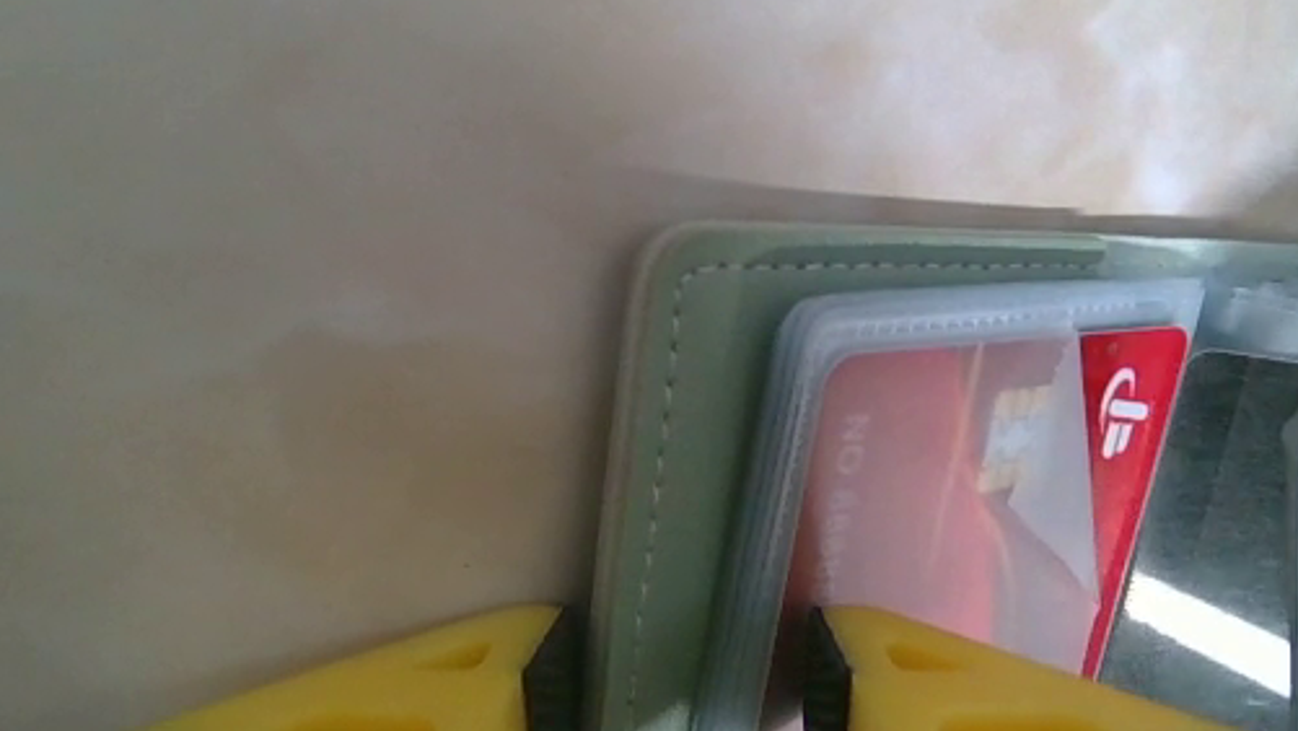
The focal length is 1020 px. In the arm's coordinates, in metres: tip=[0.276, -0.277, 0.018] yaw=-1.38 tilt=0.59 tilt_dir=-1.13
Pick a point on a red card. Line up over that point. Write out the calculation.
Red card: pixel (959, 478)
Where the gripper would land: (691, 650)
Gap right in the picture ≈ 0.030 m
Gap up in the picture ≈ 0.011 m
Picture right, in the arm's axes = (cos(yaw), sin(yaw)) = (cos(-1.38), sin(-1.38)) = (0.190, -0.982)
Picture up, in the arm's axes = (-sin(yaw), cos(yaw)) = (0.982, 0.190)
Move = gap right × picture right + gap up × picture up = 0.030 × (0.190, -0.982) + 0.011 × (0.982, 0.190) = (0.017, -0.027) m
Goal = tip + move = (0.276, -0.277) + (0.017, -0.027) = (0.293, -0.304) m
Length of the move = √(0.017² + (-0.027)²) = 0.032 m
Lined up already (within 0.02 m)? 0.032 ≥ 0.02, so no
